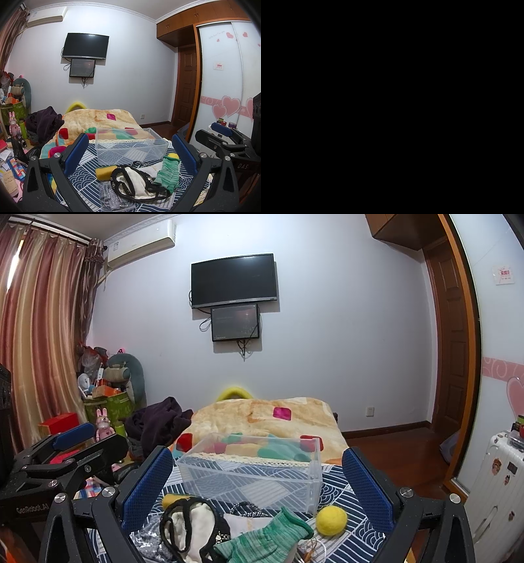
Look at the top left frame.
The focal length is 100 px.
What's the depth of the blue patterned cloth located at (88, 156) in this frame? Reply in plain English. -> The depth of the blue patterned cloth located at (88, 156) is 0.304 m.
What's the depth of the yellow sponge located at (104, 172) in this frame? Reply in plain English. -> The depth of the yellow sponge located at (104, 172) is 0.216 m.
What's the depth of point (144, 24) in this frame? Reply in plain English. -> The depth of point (144, 24) is 1.623 m.
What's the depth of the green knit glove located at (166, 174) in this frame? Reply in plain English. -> The depth of the green knit glove located at (166, 174) is 0.200 m.
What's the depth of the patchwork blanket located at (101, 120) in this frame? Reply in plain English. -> The depth of the patchwork blanket located at (101, 120) is 0.789 m.
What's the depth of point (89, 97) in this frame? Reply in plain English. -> The depth of point (89, 97) is 1.531 m.
